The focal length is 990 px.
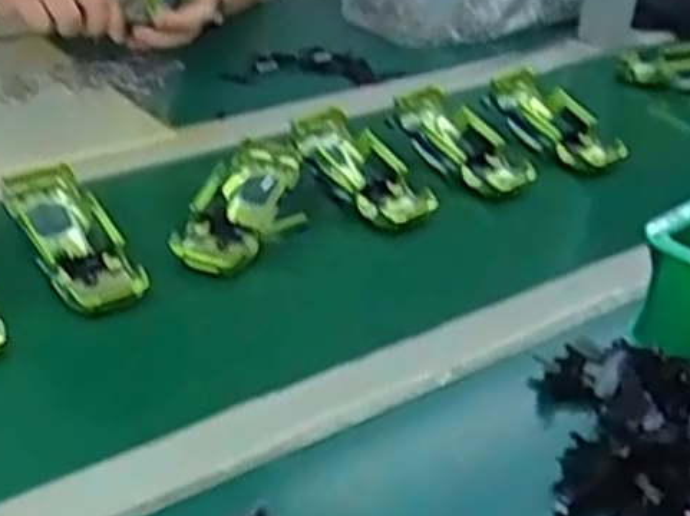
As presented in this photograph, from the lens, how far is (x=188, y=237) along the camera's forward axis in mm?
705

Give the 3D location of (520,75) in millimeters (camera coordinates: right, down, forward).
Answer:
(153, -160, 881)

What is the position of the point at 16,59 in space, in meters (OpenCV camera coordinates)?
(-0.310, -0.188, 0.930)

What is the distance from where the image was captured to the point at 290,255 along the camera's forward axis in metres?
0.76

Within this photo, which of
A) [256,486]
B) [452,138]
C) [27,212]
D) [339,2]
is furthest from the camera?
[339,2]

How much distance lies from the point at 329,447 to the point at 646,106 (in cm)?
66.2

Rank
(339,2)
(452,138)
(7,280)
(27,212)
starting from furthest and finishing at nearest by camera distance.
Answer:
(339,2) > (452,138) > (7,280) > (27,212)

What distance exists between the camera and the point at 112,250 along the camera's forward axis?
661mm

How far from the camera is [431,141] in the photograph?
82.2 cm

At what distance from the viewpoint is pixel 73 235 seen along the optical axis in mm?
673

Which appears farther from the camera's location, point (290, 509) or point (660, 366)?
point (660, 366)

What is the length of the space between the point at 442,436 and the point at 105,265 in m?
0.26

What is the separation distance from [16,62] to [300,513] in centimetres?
59.3

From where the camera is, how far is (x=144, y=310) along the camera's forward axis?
0.78 m

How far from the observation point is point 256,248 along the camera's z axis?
2.248 feet

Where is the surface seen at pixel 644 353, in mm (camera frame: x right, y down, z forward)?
(174, 56, 582)

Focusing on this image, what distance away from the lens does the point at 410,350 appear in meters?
0.61

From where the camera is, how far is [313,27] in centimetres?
109.6

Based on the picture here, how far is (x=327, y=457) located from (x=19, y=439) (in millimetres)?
401

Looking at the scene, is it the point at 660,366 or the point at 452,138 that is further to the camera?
the point at 452,138

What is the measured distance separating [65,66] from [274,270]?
0.33 meters

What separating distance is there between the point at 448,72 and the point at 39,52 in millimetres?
405

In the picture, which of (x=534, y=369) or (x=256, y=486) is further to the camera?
(x=534, y=369)
